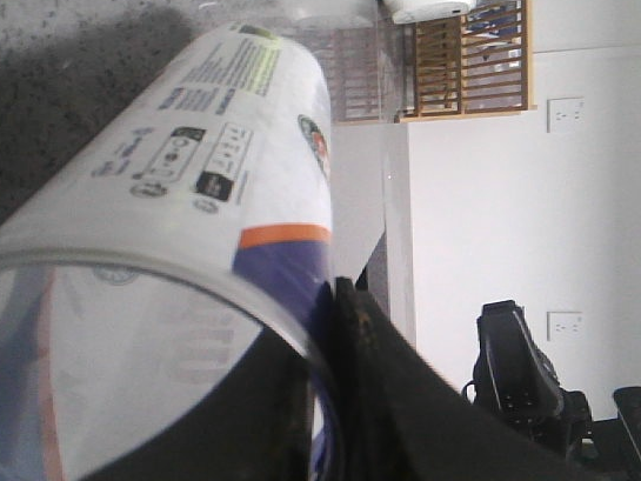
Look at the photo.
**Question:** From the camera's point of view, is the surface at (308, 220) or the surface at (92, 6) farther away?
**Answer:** surface at (92, 6)

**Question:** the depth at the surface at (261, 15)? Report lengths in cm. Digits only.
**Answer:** 34.3

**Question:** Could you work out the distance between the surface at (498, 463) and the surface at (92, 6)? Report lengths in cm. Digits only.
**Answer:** 19.0

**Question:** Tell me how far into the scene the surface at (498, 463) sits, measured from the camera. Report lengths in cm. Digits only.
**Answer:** 6.4

